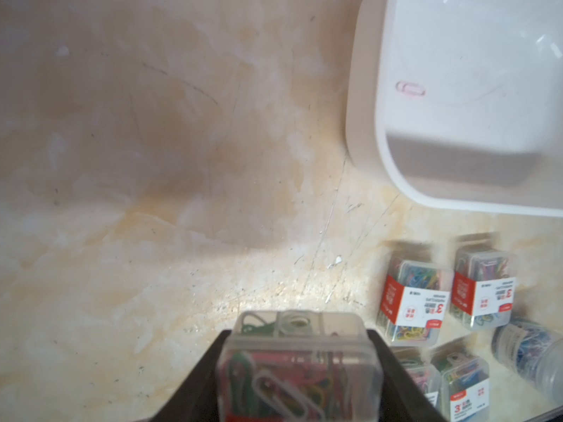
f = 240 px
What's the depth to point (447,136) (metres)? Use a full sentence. Point (447,136) sits 0.198 m from the camera.
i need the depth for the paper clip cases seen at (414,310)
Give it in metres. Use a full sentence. Seen from the camera, the paper clip cases seen at (414,310) lies at a depth of 0.193 m.
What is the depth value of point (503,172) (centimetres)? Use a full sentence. The camera sees point (503,172) at a depth of 21.6 cm.
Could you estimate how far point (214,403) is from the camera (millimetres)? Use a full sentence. The estimated depth of point (214,403) from the camera is 73 mm.
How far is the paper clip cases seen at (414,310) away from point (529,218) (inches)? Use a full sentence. The straight-line distance between the paper clip cases seen at (414,310) and point (529,218) is 6.9 in.
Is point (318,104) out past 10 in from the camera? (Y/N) N
